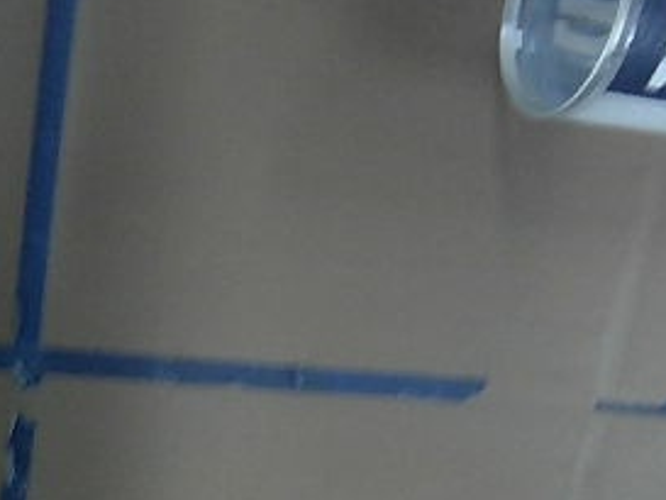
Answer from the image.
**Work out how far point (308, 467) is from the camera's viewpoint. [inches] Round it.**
Roughly 17 in from the viewpoint.

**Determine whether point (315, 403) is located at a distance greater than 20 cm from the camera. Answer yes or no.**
Yes.

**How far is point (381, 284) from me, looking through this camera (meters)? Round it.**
It's roughly 0.44 m from the lens.

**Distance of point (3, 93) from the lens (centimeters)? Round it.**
Somewhere near 38 cm.

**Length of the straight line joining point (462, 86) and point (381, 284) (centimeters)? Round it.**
Estimated: 8 cm.

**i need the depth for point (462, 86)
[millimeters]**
Looks like 440 mm.

